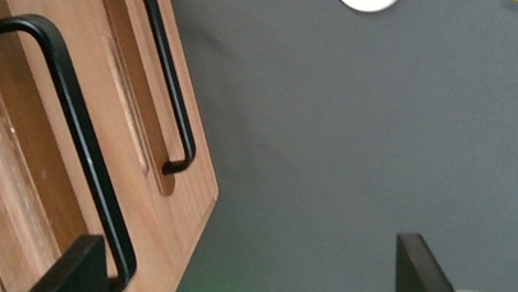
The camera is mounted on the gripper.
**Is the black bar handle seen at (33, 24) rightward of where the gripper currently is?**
Nope

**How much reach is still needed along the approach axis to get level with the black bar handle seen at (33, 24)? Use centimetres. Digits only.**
10.9

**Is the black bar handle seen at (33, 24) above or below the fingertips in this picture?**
Above

